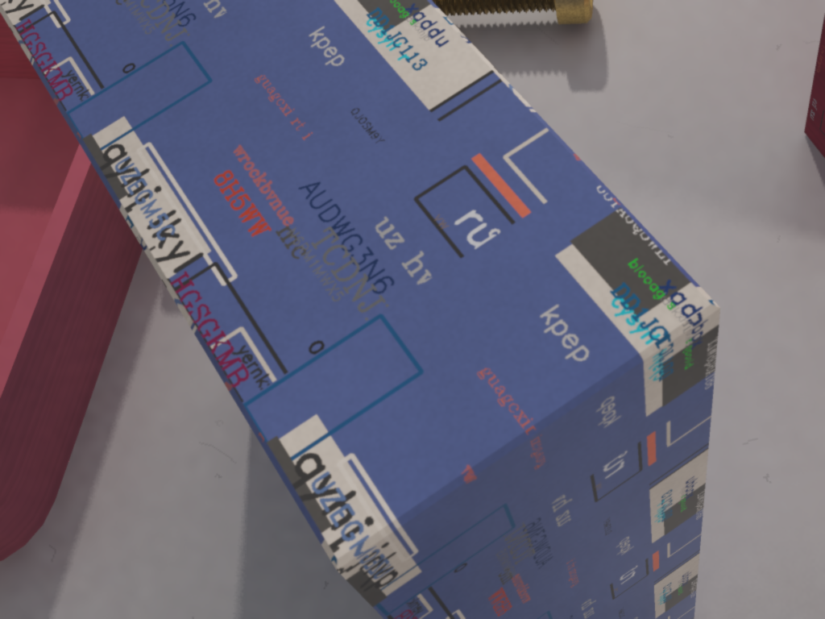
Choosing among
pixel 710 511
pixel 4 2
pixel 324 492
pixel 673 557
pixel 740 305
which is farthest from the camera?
pixel 740 305

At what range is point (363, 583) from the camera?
143mm

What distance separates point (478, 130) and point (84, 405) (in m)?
0.269

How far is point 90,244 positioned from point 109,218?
0.048 ft

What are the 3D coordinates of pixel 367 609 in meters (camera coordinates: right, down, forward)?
(-0.013, 0.090, 0.341)

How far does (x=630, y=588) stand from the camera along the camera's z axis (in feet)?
0.739

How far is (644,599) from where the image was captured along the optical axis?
0.240m

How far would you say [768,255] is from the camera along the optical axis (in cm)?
36.9

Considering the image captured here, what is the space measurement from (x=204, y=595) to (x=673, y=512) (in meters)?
0.196

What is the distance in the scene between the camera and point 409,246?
0.500ft

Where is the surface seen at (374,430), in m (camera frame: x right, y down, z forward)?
(-0.005, 0.015, 0.141)

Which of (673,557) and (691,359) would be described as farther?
(673,557)

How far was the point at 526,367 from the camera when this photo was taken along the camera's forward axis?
141 millimetres

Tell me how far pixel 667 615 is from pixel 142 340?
21.5cm

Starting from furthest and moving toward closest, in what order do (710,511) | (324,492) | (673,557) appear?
1. (710,511)
2. (673,557)
3. (324,492)

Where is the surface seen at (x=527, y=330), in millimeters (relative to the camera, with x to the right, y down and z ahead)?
(15, 3, 143)

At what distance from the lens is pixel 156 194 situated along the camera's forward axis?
0.165m

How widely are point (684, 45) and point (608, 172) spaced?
0.200 feet

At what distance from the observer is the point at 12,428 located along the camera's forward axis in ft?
1.156

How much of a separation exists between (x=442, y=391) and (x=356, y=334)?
0.048 ft

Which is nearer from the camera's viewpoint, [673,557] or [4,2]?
[4,2]

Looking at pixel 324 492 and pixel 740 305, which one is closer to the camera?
pixel 324 492

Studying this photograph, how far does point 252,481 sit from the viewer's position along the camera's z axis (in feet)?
1.207
